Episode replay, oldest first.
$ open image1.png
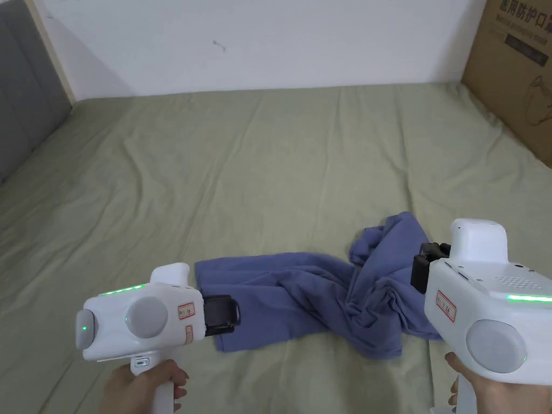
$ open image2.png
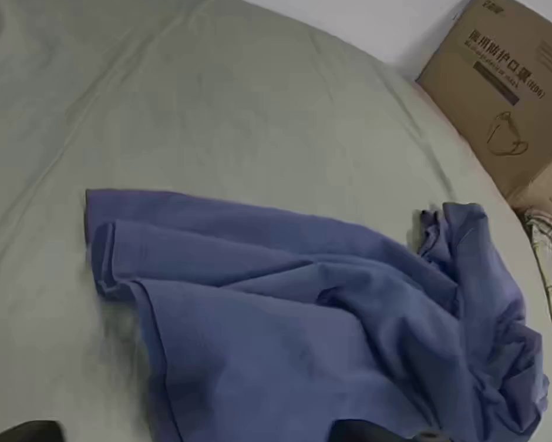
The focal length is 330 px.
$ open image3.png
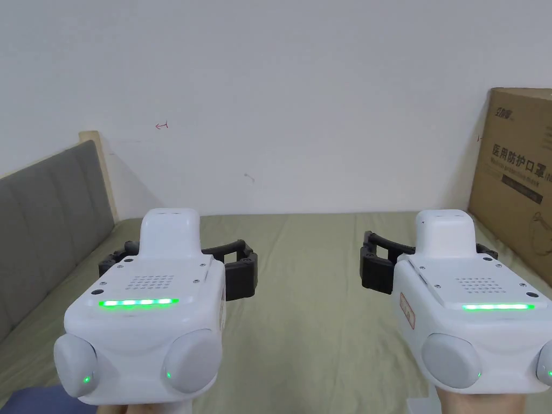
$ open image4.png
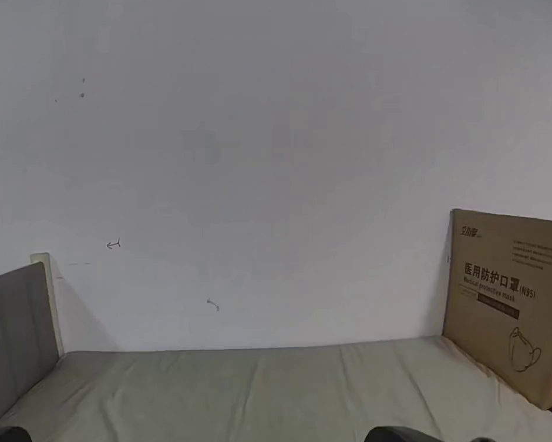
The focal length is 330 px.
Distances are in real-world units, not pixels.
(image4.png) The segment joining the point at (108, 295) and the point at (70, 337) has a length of twenty-four centimetres.
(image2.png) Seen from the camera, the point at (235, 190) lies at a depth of twenty-six centimetres.
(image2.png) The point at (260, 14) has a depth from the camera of seventy-six centimetres.
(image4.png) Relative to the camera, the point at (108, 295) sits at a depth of one hundred two centimetres.
